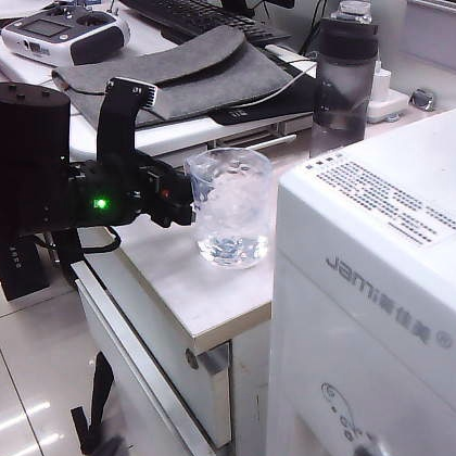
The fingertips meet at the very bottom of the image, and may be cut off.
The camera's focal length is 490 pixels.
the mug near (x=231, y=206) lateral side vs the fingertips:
left
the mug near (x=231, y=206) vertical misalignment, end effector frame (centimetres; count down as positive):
11
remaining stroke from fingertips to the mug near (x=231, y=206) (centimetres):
35
